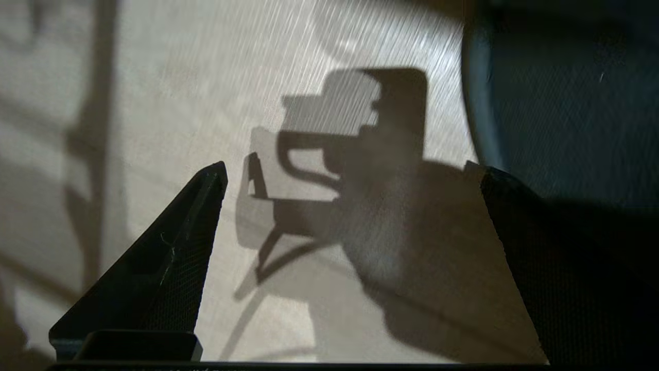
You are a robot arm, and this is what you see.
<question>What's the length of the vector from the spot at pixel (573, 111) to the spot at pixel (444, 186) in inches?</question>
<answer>2.1</answer>
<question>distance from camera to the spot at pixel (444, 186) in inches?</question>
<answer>5.6</answer>
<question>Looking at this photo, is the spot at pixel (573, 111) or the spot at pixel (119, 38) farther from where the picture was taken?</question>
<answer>spot at pixel (119, 38)</answer>
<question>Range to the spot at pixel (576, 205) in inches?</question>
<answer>5.2</answer>
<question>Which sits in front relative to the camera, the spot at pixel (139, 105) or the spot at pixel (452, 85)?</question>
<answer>spot at pixel (452, 85)</answer>
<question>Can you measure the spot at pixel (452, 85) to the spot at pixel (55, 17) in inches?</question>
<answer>7.4</answer>
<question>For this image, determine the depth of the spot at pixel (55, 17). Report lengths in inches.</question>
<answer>6.3</answer>
